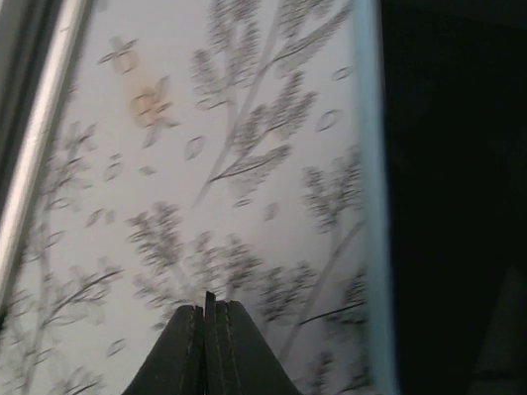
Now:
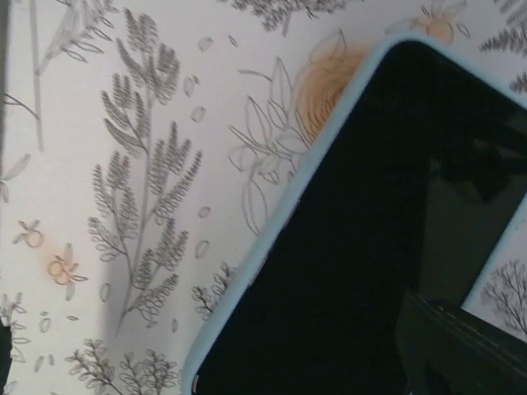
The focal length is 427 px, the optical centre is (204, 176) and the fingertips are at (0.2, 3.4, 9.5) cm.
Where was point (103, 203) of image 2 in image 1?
[217, 36]
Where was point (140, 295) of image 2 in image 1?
[236, 161]
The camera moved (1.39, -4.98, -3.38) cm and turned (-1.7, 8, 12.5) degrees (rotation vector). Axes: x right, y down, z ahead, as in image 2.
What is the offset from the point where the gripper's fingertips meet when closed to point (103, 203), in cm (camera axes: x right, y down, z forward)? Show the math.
In image 1: (217, 36)
Lens distortion: small
With the camera's turn undone = (217, 36) rotated by (1.7, -8, -12.5) degrees = (125, 27)
Disparity in y = 27 - 203 = -176 px
Pixels from centre = 27 - 176 = -149 px
Depth = (focal length × move down - pixels from centre × move ahead) / disparity = (427 × (-4.98) - (-149) × (-3.38)) / (-176) = (-2126.46 - 503.62) / (-176) = -2630.08 / (-176) = 14.9 cm
Right of the camera = (x - centre x) × depth / focal length = (103 - 204) × 14.9 / 427 = -3.5 cm
Down from the camera = (y - centre y) × depth / focal length = (203 - 176) × 14.9 / 427 = 0.9 cm
From the fingertips = (right, down, depth) - fingertips = (-3.5, 0.9, 14.9) - (0.2, 3.4, 9.5) = (-3.7, -2.5, 5.4) cm
Between the fingers? no
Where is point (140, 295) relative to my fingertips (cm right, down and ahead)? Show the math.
In image 1: (236, 161)
Lens distortion: small
With the camera's turn undone = (236, 161) rotated by (1.7, -8, -12.5) degrees = (171, 148)
Disparity in y = 148 - 295 = -147 px
Pixels from centre = 148 - 176 = -28 px
Depth = (focal length × move down - pixels from centre × move ahead) / disparity = (427 × (-4.98) - (-28) × (-3.38)) / (-147) = (-2126.46 - 94.64) / (-147) = -2221.1 / (-147) = 15.1 cm
Right of the camera = (x - centre x) × depth / focal length = (140 - 204) × 15.1 / 427 = -2.3 cm
Down from the camera = (y - centre y) × depth / focal length = (295 - 176) × 15.1 / 427 = 4.2 cm
From the fingertips = (right, down, depth) - fingertips = (-2.3, 4.2, 15.1) - (0.2, 3.4, 9.5) = (-2.5, 0.8, 5.6) cm
Between the fingers? no
